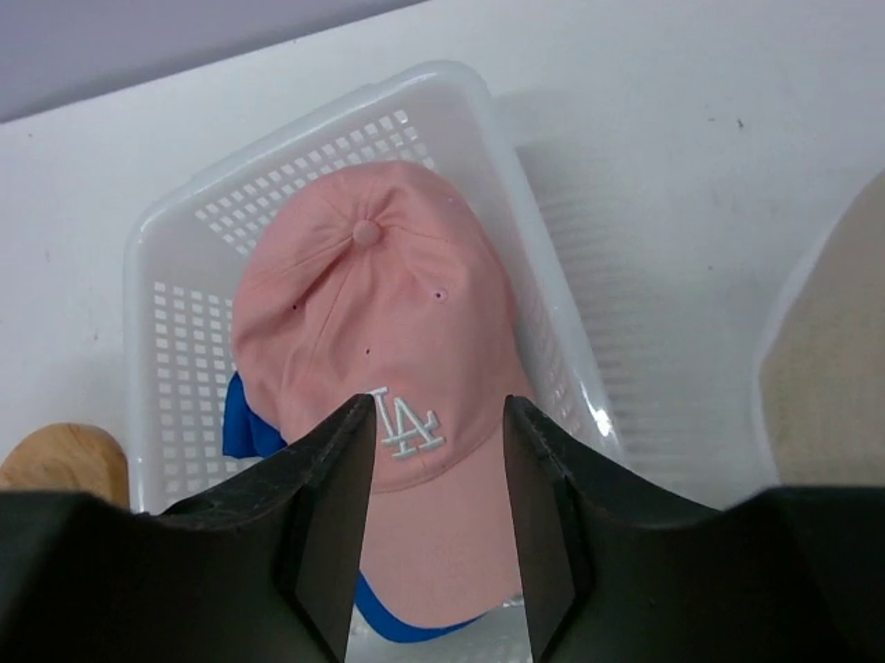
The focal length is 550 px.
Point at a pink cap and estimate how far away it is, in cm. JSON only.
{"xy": [375, 290], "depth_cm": 29.7}
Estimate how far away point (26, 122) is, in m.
0.642
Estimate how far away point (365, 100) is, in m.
0.326
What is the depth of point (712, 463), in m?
0.304
